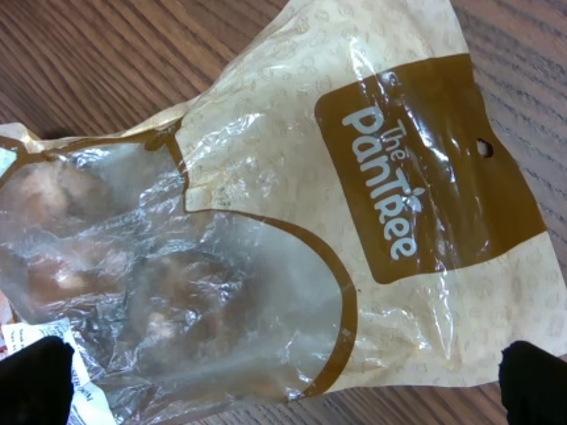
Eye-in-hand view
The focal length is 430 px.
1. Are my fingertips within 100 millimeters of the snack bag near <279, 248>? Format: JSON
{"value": true}
